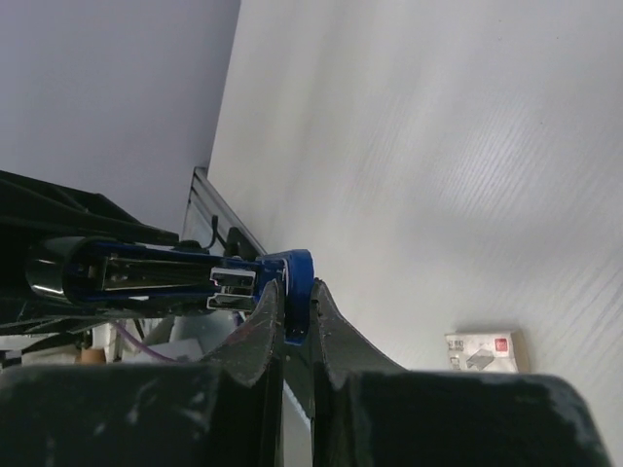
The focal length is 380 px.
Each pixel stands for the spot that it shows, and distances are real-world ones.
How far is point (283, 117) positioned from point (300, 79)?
54 mm

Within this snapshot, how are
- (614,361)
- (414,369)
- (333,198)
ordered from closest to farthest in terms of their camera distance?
(614,361), (414,369), (333,198)

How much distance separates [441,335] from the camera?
1.026 feet

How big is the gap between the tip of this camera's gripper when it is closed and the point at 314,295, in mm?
25

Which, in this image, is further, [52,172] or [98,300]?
[52,172]

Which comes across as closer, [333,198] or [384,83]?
[384,83]

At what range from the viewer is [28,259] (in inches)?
5.52

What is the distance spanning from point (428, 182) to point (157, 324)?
68.6cm

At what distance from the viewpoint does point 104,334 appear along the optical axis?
1.306 m

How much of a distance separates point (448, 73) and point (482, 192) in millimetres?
101

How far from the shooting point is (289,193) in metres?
0.490

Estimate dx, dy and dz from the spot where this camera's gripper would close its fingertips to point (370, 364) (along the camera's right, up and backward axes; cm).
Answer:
(1.5, -0.4, 7.6)

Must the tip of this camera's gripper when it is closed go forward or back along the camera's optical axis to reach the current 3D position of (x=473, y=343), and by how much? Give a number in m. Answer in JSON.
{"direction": "forward", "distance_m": 0.125}

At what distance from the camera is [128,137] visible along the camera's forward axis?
66.4cm

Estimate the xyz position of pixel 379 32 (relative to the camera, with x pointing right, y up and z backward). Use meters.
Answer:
(0.064, 0.194, -0.360)

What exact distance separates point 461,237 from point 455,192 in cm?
3.6

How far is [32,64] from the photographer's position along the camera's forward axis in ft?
1.787

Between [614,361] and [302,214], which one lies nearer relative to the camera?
[614,361]

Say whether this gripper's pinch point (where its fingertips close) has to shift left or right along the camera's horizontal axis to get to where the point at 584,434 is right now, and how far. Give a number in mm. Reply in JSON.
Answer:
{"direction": "right", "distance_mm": 26}

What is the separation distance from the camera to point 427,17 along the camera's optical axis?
31.6 cm

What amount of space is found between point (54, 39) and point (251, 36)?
282mm

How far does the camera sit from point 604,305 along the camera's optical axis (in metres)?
0.222

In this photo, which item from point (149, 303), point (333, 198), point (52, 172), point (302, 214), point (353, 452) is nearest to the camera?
point (353, 452)

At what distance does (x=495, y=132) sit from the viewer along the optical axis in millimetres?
272

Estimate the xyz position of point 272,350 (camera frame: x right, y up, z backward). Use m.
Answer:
(-0.008, -0.024, -0.082)

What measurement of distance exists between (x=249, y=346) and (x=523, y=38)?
0.925 feet

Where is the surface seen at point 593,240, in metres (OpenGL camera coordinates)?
(0.169, -0.002, -0.227)
